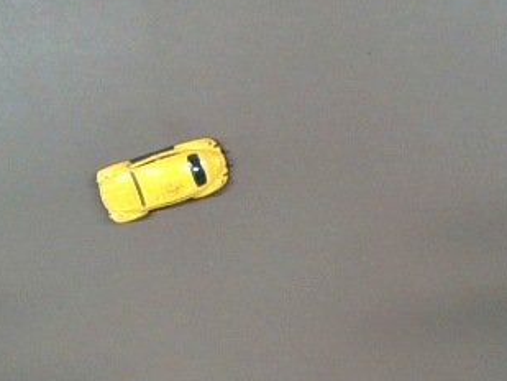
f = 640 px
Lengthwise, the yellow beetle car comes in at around 0.105 metres.
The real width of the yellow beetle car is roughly 0.041 metres.
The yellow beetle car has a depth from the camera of 0.498 metres.
